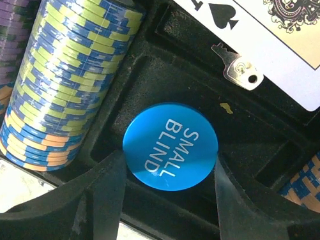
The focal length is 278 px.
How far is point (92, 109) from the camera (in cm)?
13.2
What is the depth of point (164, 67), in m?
0.146
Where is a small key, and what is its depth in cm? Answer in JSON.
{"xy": [240, 72], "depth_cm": 14.3}
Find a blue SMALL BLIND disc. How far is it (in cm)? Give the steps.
Pixel: (170, 136)
Opposite edges: (153, 187), (187, 107)
Size in pixels = √((187 - 153)² + (187 - 107)²) = 87 px
Real size ≈ 4.6 cm
Depth = focal length · real size / size in pixels = 278 · 4.6 / 87 = 14.7 cm
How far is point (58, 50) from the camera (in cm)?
10.9
